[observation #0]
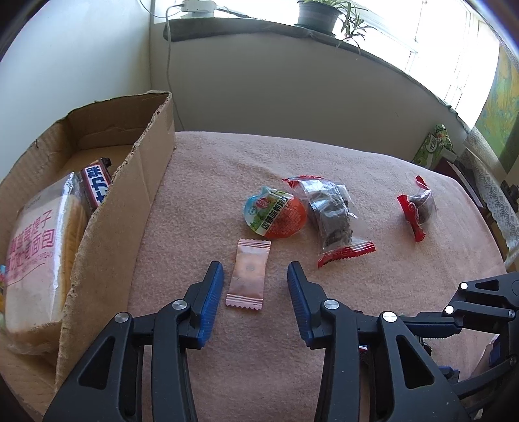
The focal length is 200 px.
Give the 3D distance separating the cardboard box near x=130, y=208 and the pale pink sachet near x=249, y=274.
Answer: About 8.3cm.
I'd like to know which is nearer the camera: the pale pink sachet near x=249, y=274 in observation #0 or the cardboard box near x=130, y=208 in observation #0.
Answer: The cardboard box.
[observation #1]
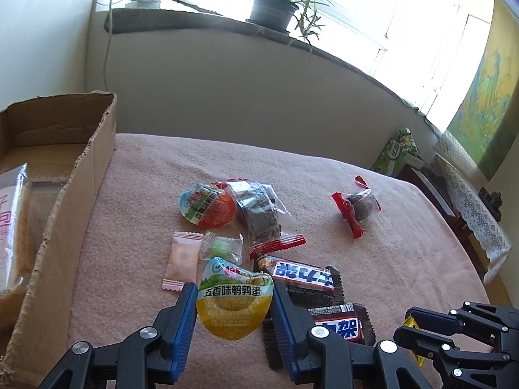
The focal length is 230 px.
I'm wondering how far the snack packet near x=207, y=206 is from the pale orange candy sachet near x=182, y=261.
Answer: About 4.9cm.
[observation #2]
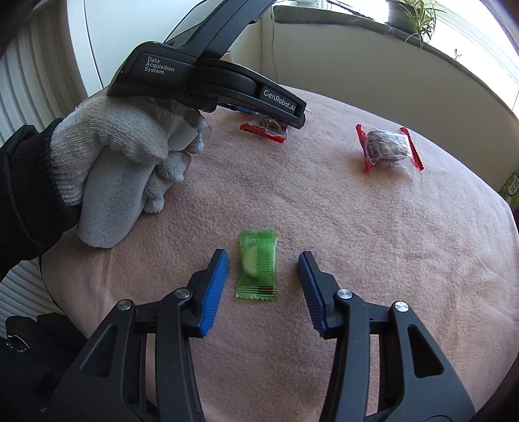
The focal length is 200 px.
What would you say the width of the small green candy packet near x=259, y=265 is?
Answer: About 2.3cm.
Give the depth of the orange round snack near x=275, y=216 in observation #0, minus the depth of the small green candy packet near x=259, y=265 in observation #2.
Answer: 2.2cm.
